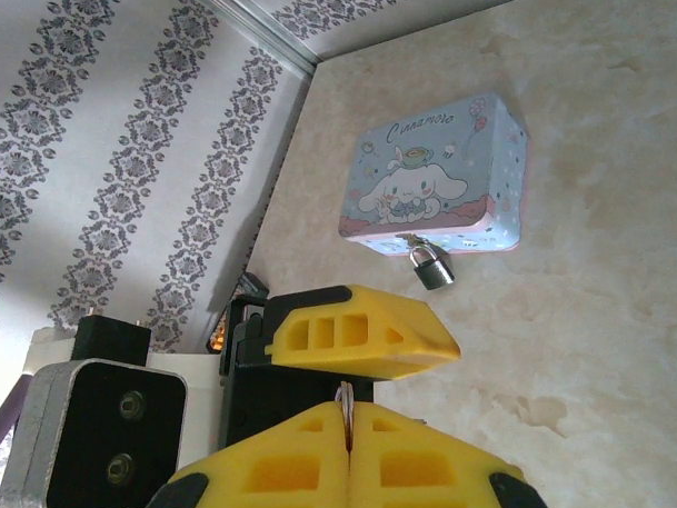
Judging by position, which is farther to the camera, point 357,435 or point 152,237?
point 152,237

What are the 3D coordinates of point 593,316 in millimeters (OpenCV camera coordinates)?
(201, 49, 340)

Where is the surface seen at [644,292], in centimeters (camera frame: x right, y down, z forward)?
(22.8, 2.9, 32.0)

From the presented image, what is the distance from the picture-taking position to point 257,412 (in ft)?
0.537

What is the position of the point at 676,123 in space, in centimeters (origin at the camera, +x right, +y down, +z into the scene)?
(26.6, -10.3, 34.0)

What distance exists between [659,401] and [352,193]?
32.4 centimetres

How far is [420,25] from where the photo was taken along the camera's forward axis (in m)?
0.619

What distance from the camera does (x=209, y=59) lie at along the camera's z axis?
715mm

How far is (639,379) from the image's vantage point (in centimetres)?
30.5

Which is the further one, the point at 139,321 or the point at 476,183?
the point at 139,321

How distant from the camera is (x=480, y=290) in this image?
41.7cm

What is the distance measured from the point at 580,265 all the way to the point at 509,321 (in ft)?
0.249

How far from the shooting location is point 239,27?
734 mm

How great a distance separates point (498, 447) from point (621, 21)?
0.398 metres

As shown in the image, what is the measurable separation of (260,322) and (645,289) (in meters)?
0.299

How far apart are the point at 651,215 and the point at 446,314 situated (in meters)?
0.192

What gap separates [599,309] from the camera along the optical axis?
1.111ft

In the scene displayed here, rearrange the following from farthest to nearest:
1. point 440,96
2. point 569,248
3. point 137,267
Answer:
1. point 137,267
2. point 440,96
3. point 569,248

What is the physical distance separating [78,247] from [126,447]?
60.1cm

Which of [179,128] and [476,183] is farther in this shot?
[179,128]

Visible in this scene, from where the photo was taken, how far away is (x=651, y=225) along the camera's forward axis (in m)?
0.331

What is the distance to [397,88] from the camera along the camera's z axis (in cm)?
60.2

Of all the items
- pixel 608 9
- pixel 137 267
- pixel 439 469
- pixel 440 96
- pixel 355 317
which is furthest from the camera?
pixel 137 267
